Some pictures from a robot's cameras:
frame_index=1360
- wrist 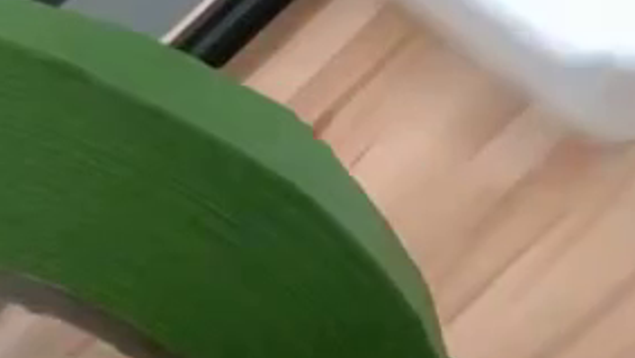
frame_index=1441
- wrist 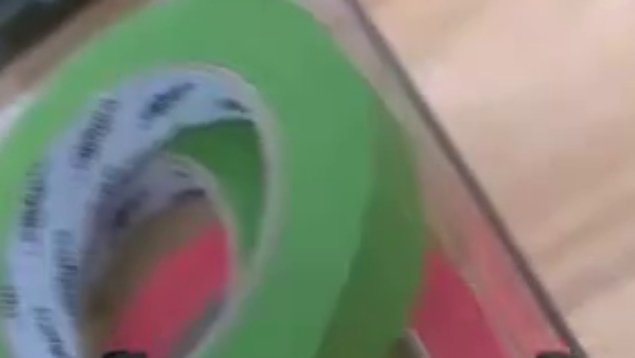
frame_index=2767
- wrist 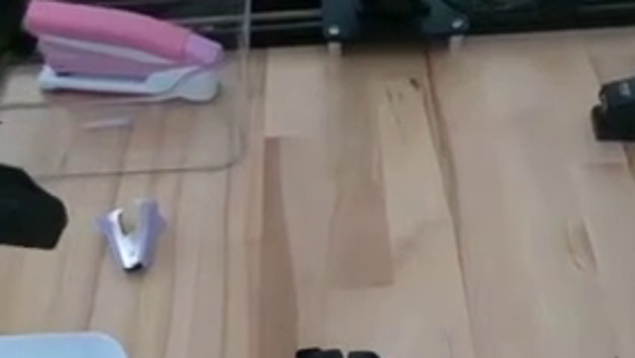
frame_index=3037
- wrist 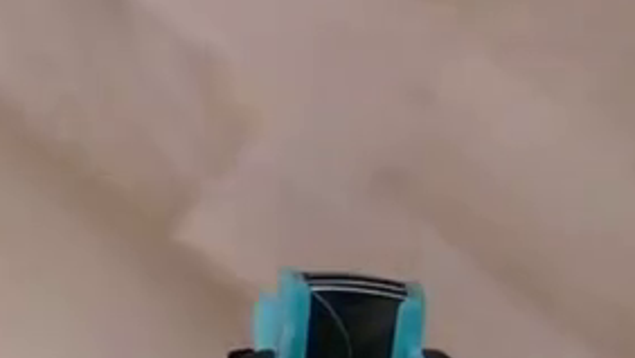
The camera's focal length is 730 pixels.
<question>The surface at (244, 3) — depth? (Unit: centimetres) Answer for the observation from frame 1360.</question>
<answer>39.1 cm</answer>
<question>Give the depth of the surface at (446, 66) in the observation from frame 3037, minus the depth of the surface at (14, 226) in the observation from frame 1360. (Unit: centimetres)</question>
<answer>14.8 cm</answer>
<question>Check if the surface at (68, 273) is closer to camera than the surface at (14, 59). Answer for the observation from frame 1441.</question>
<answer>Yes</answer>
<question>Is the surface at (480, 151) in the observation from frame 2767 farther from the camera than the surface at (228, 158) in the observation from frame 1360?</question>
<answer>Yes</answer>
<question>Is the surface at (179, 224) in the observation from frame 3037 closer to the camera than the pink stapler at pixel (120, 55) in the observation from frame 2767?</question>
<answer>Yes</answer>
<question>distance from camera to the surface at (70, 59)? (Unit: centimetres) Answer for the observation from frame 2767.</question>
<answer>62.5 cm</answer>
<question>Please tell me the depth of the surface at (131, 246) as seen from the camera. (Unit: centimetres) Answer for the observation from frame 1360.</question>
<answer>6.3 cm</answer>
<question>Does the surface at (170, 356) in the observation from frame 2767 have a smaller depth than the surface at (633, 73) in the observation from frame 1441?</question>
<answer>No</answer>
